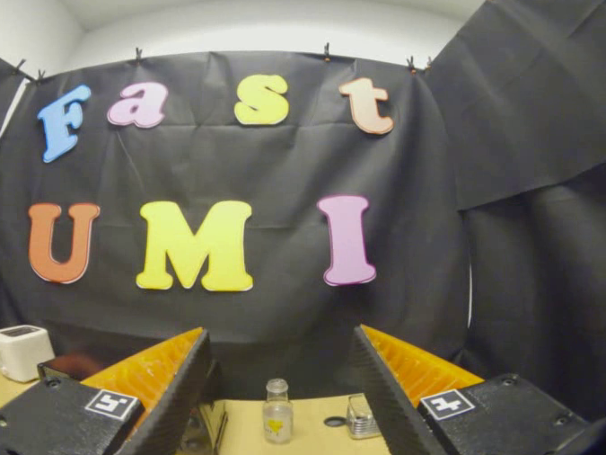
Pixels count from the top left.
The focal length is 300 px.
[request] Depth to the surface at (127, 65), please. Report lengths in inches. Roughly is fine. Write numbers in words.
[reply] Thirty-four inches
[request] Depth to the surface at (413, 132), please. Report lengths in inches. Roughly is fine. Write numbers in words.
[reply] Thirty-eight inches
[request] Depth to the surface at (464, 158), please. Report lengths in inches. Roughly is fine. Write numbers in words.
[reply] Thirty-four inches
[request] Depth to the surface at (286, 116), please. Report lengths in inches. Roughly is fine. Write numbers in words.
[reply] Thirty-seven inches
